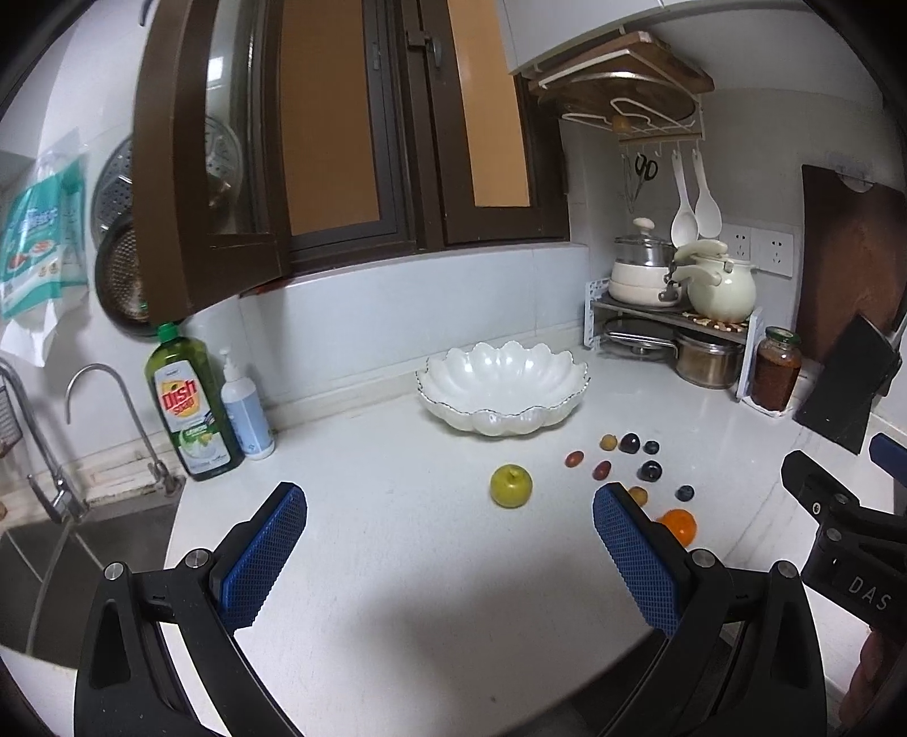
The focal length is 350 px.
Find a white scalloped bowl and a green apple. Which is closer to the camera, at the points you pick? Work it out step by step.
White scalloped bowl: at (511, 390), depth ≈ 63.4 cm
Green apple: at (511, 482), depth ≈ 36.3 cm
Comparison: 36.3 < 63.4
Closer: green apple
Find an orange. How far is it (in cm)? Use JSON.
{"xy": [678, 520], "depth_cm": 27.3}
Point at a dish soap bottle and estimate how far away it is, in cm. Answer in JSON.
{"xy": [177, 369], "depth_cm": 38.7}
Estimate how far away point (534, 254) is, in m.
0.712
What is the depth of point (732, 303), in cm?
48.3
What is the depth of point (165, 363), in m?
0.377
